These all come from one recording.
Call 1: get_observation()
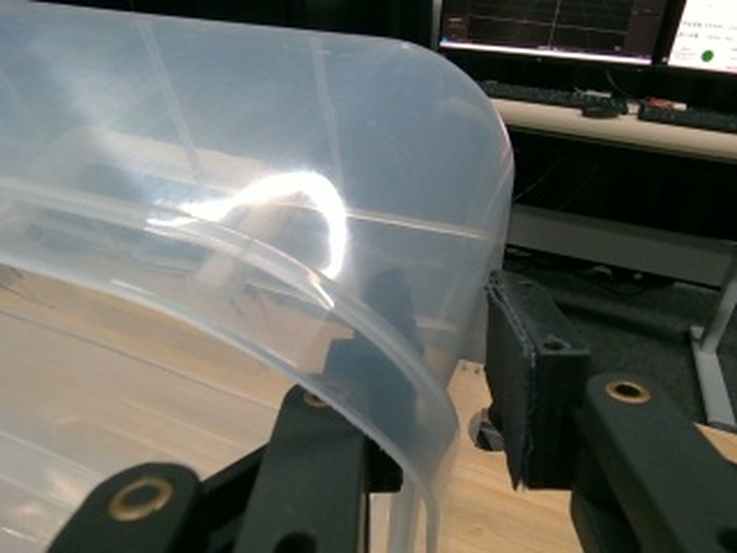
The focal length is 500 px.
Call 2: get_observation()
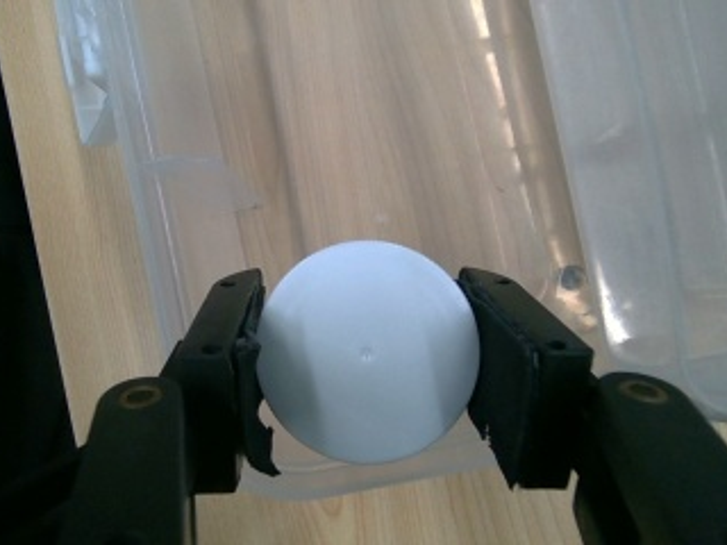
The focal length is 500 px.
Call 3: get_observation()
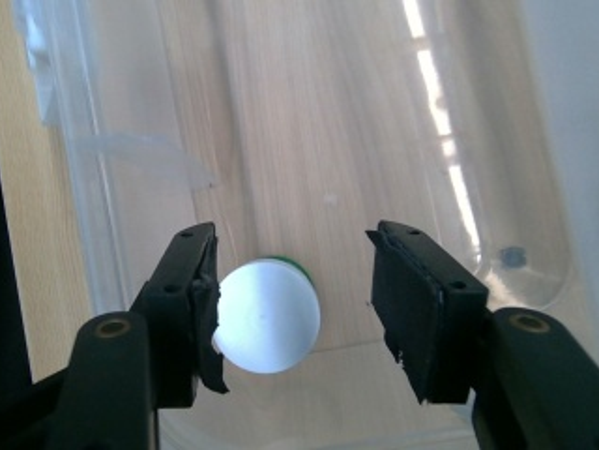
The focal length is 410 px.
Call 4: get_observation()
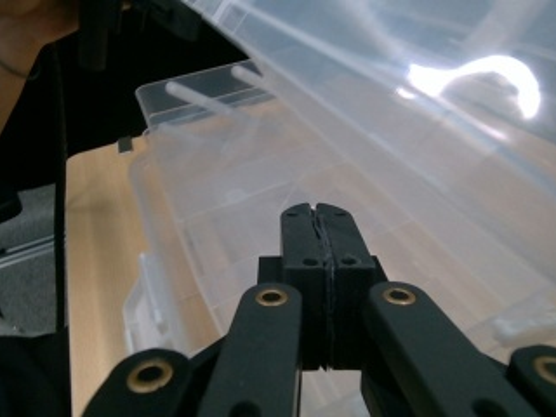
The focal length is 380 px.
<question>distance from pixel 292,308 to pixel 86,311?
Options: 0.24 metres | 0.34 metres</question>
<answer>0.34 metres</answer>
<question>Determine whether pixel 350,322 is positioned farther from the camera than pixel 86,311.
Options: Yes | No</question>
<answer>No</answer>
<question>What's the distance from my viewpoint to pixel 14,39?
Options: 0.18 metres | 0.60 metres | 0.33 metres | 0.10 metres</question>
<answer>0.33 metres</answer>
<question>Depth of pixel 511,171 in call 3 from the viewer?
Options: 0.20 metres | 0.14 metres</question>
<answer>0.20 metres</answer>
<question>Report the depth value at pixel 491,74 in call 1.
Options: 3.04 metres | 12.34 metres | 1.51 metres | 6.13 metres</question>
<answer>1.51 metres</answer>
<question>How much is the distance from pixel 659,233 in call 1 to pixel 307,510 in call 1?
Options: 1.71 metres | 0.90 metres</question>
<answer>1.71 metres</answer>
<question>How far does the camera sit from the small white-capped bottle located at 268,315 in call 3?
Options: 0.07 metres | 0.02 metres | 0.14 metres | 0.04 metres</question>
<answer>0.14 metres</answer>
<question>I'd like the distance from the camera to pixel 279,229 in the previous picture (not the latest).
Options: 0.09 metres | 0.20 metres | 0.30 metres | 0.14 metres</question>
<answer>0.20 metres</answer>
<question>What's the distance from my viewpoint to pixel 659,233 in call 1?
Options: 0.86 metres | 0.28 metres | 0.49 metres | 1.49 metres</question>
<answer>1.49 metres</answer>
